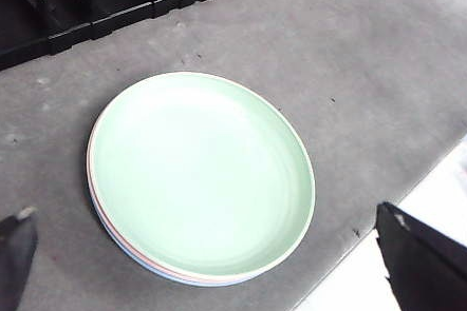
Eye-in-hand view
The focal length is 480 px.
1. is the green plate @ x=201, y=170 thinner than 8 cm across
no
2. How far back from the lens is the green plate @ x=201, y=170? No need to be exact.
45 cm
